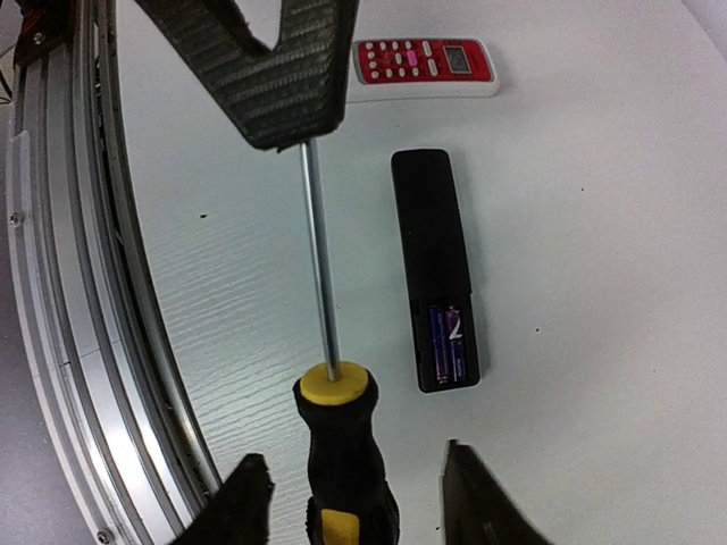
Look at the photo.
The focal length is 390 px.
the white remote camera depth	0.254 metres.
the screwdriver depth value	0.075 metres.
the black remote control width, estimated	0.039 metres.
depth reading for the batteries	0.223 metres.
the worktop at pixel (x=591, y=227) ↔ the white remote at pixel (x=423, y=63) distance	0.173 metres.
